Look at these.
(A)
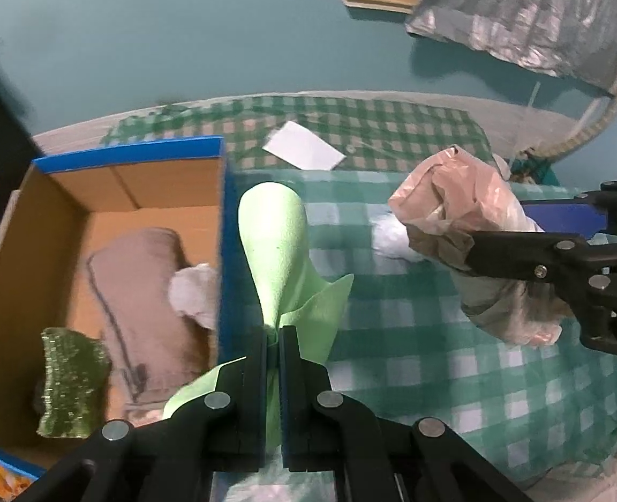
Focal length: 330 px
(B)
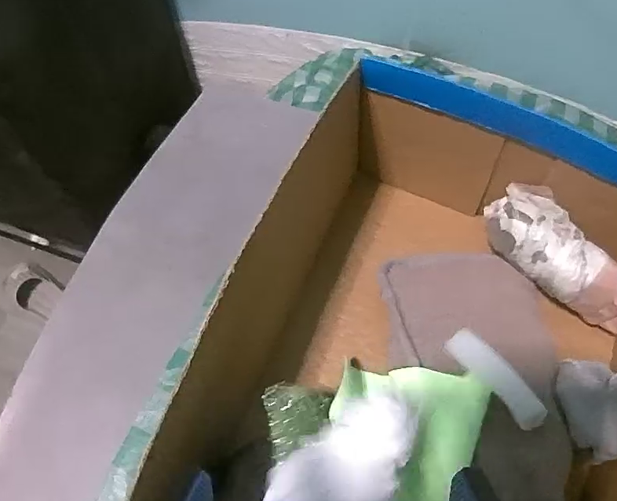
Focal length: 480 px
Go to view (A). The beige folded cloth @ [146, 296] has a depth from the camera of 279 millimeters.
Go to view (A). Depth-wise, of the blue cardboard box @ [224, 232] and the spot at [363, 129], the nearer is the blue cardboard box @ [224, 232].
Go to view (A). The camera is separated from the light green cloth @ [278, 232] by 147 millimeters.
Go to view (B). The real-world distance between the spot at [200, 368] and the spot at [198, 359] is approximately 7 millimeters.
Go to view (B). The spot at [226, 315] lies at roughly 209 millimeters from the camera.
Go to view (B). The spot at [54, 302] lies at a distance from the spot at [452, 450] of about 1197 millimeters.
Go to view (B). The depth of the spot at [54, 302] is 1154 millimeters.
